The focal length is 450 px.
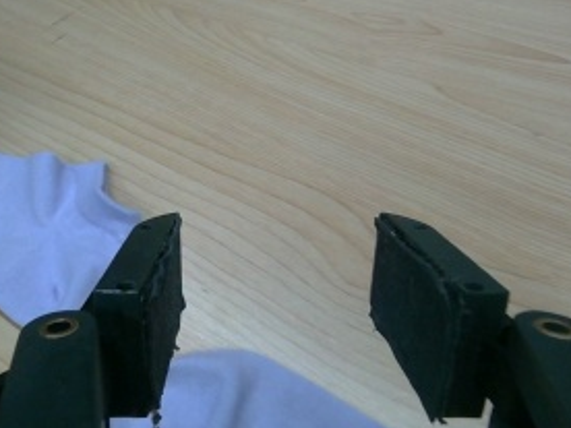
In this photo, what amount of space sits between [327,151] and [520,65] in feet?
0.408

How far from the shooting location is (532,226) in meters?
0.205

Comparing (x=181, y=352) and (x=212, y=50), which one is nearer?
(x=181, y=352)

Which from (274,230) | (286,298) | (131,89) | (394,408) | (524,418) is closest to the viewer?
(524,418)

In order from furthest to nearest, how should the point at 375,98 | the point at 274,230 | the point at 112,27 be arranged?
the point at 112,27, the point at 375,98, the point at 274,230

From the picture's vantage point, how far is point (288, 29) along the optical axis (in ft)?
1.002

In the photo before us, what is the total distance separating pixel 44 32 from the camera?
13.10 inches

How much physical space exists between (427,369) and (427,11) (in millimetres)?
283

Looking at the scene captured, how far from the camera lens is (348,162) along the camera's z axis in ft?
0.765

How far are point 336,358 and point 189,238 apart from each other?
0.087 meters

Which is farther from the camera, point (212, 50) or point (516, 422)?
point (212, 50)

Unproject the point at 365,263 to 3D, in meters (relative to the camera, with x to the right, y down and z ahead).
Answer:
(0.034, 0.022, 0.199)

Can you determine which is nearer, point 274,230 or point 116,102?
point 274,230

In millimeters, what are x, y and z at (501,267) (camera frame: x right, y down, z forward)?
(88, 22, 194)

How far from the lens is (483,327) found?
2.86 inches

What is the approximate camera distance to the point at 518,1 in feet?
0.993

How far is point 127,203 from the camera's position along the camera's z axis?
227mm

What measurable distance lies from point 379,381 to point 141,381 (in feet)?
0.393

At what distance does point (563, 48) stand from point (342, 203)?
167 mm

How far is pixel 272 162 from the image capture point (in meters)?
0.237

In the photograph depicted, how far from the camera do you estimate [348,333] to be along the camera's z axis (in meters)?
0.181

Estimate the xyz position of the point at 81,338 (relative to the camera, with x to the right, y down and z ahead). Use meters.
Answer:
(-0.030, 0.018, 0.062)

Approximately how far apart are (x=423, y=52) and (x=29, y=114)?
0.818 ft
